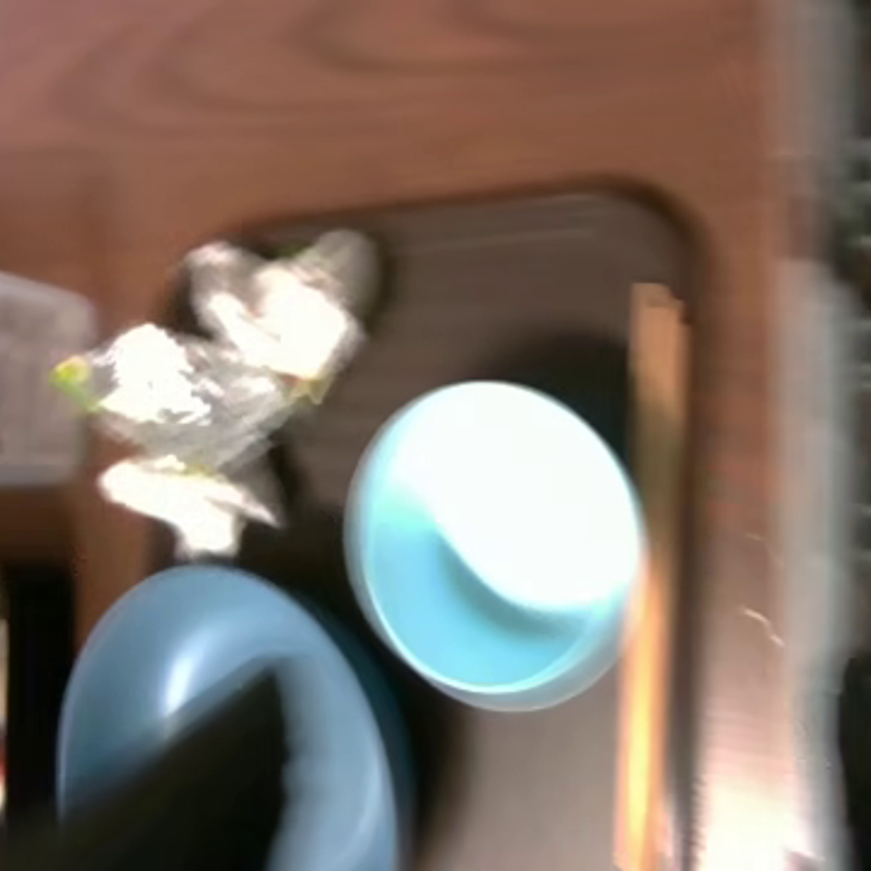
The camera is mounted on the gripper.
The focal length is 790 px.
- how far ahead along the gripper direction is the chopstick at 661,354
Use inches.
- 9.3 inches
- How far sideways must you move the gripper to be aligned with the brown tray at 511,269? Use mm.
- Left by 17 millimeters
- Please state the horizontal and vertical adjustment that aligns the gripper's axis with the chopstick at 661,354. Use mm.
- Right by 46 millimeters, down by 34 millimeters
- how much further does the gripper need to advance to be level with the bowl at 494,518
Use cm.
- 22.5 centimeters
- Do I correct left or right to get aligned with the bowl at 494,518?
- Left
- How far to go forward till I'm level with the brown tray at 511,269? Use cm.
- 28.7 centimeters
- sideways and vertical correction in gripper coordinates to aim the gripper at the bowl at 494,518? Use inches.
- Left by 0.9 inches, down by 4.2 inches
